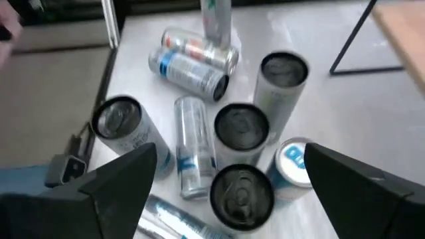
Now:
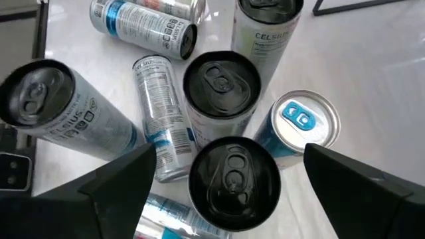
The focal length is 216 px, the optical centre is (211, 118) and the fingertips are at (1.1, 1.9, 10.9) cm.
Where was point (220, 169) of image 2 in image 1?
[233, 186]
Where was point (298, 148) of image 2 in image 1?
[298, 182]
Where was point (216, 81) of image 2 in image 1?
[238, 124]
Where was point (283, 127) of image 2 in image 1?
[285, 164]
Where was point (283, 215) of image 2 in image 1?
out of view
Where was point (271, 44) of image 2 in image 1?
[283, 101]
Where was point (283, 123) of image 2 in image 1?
[285, 161]
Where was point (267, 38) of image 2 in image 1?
[280, 96]
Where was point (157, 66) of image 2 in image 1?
[193, 105]
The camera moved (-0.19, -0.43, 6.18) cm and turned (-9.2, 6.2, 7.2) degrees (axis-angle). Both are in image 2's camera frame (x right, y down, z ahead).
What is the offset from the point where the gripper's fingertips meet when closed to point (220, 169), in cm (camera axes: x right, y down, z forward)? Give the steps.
Match in image 1: (233, 186)
Lens distortion: small
Without the rotation = (233, 186) rotated by (9.2, -6.2, -7.2) degrees = (215, 147)
Shift in y = 147 - 169 = -22 px
Pixels from centre = 147 - 118 = 29 px
Depth = (focal length * move down - pixels from centre * move ahead) / shift = (216 * (-0.43) - 29 * 6.18) / (-22) = (-92.88 - 179.22) / (-22) = -272.1 / (-22) = 12.4 cm
Right of the camera = (x - centre x) * depth / focal length = (220 - 211) * 12.4 / 216 = 0.5 cm
Down from the camera = (y - centre y) * depth / focal length = (169 - 118) * 12.4 / 216 = 2.9 cm
From the fingertips = (right, down, depth) - fingertips = (0.5, 2.9, 12.4) - (1.1, 1.9, 10.9) = (-0.6, 1.0, 1.5) cm
Between the fingers? maybe
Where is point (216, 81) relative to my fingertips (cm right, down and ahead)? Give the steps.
Match in image 1: (238, 124)
Lens distortion: small
Without the rotation = (238, 124) rotated by (9.2, -6.2, -7.2) degrees = (213, 87)
Shift in y = 87 - 81 = 6 px, too small to triangulate
Estimated depth: about 15.2 cm
Right of the camera = (x - centre x) * depth / focal length = (216 - 211) * 15.2 / 216 = 0.4 cm
Down from the camera = (y - centre y) * depth / focal length = (81 - 118) * 15.2 / 216 = -2.6 cm
From the fingertips = (right, down, depth) - fingertips = (0.4, -2.6, 15.2) - (1.1, 1.9, 10.9) = (-0.7, -4.5, 4.3) cm
Between the fingers? no
